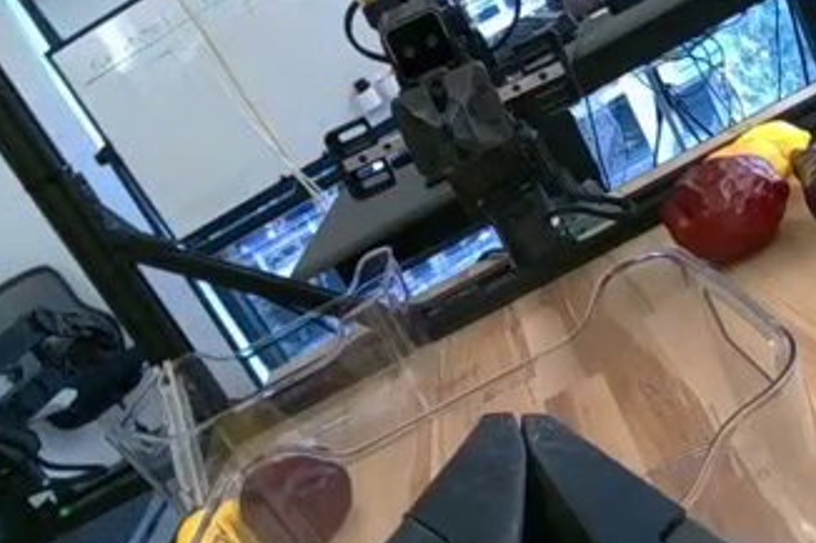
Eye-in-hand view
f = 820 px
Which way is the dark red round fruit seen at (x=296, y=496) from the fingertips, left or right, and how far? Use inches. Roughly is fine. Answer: 4 to the left
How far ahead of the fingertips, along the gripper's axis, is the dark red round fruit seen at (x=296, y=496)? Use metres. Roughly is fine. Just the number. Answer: 0.35
